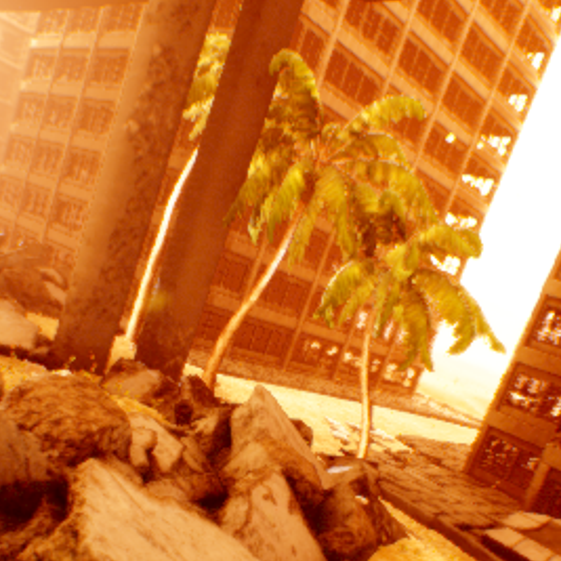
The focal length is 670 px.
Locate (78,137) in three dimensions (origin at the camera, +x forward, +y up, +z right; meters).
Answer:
(45.54, 8.46, -12.91)

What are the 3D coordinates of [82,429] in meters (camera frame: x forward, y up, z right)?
(7.31, -1.70, -2.23)

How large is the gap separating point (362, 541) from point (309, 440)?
26.0 feet

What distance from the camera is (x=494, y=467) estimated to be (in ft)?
102

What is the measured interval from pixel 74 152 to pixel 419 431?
92.1ft

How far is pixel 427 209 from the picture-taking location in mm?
21898

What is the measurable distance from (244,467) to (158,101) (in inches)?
483

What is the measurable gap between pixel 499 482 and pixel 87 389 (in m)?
24.8

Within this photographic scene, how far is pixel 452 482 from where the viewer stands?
2658cm

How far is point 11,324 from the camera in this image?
1947cm

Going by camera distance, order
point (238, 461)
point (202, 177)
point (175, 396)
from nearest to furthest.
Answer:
point (238, 461)
point (175, 396)
point (202, 177)

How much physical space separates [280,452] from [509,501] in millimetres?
19617

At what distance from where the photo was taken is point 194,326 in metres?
22.2

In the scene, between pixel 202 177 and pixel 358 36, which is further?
pixel 358 36

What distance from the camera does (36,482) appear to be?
23.4 ft

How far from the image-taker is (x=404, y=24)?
42.4 metres

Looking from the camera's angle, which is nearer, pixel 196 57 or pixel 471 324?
pixel 471 324

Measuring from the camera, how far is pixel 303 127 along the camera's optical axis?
22.3 metres

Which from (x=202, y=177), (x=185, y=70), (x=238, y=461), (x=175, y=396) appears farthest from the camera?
(x=202, y=177)

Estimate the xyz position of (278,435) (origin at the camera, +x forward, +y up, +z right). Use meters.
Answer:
(12.21, -2.95, -0.04)

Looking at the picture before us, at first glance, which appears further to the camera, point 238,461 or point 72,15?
point 72,15

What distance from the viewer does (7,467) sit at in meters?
7.31

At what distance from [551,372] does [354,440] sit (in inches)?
341
